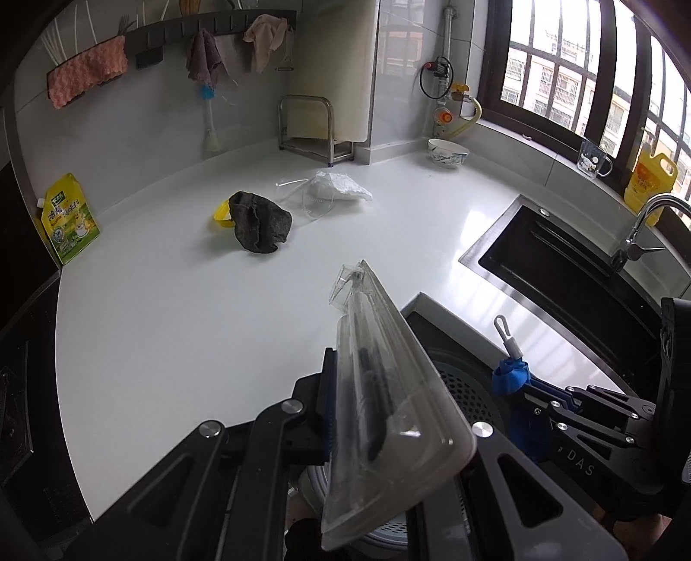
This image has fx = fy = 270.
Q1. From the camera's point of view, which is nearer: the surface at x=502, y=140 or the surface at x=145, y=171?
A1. Looks like the surface at x=145, y=171.

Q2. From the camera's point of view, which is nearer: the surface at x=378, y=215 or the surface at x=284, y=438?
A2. Looks like the surface at x=284, y=438.

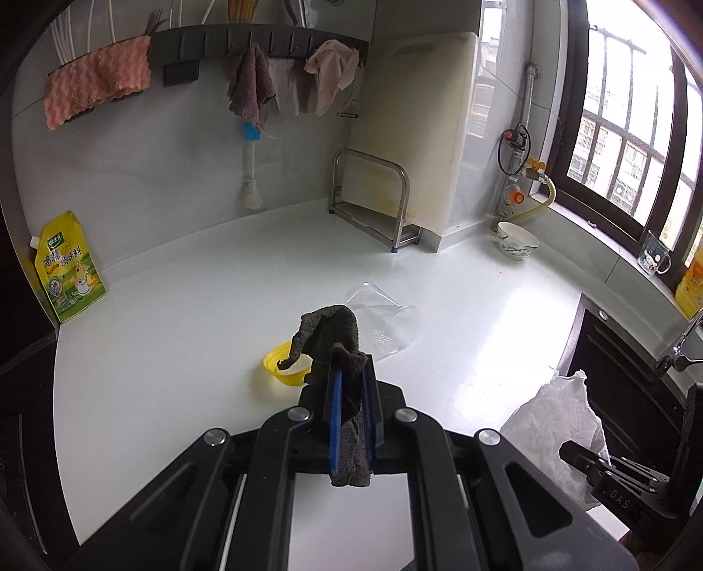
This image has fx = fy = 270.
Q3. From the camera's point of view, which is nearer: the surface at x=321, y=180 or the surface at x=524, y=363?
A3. Looks like the surface at x=524, y=363.

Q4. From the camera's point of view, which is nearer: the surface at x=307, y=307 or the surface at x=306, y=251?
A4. Looks like the surface at x=307, y=307.

